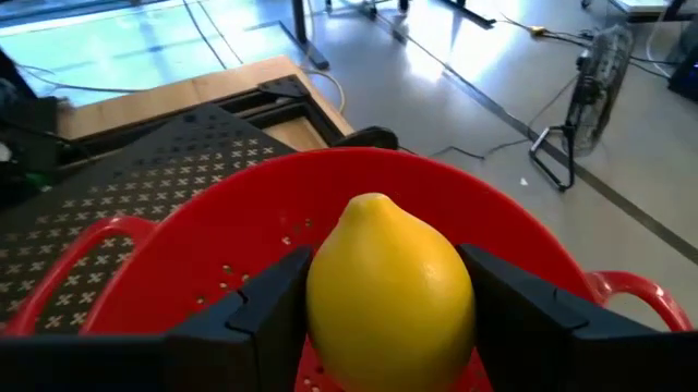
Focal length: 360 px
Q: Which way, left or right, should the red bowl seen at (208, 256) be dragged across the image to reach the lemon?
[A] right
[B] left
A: [A] right
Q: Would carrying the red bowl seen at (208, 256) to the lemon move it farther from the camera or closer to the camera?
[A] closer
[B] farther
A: [A] closer
